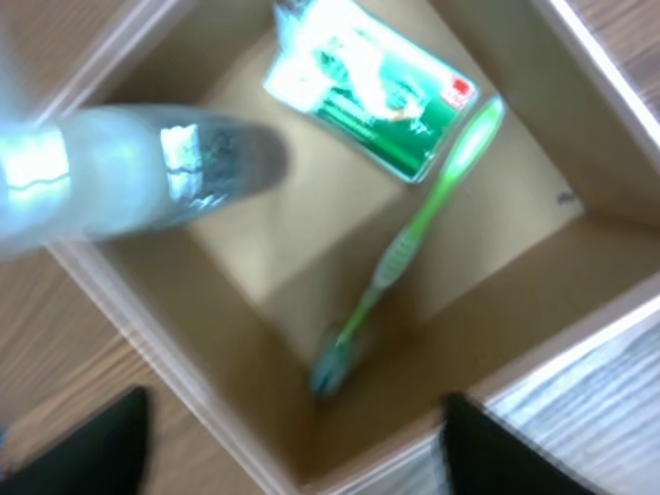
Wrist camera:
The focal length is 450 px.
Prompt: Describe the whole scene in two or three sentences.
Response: An open brown cardboard box sits on a wood-grain surface, seen from above, with a green toothbrush and a shiny green and white package inside. A blurry, translucent bottle-like object reaches over the box from the left. Two dark, out-of-focus gripper tips show at the bottom edge of the view.

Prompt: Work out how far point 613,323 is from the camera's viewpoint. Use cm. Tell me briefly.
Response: 15.5 centimeters from the camera.

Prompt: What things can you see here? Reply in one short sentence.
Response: I can see an open cardboard box, a green toothbrush, a green and white package, a blurry translucent bottle-like object, two dark gripper tips and a wooden surface.

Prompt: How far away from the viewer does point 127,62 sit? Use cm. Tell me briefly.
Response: The depth is 16.6 centimeters.

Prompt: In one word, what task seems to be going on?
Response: Packing

